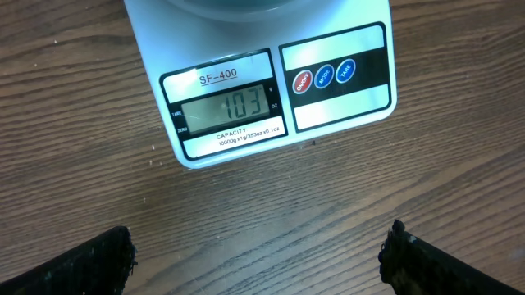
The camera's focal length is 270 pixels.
> Does the display span more than 0.04 m in width? True or false?
false
> How should the display @ [239, 106] be displaced, using the camera's left/right, up/down and forward/back directions, so that it sits where the scale @ [271, 70] is? [m]
0.019 m to the right, then 0.021 m up, then 0.004 m back
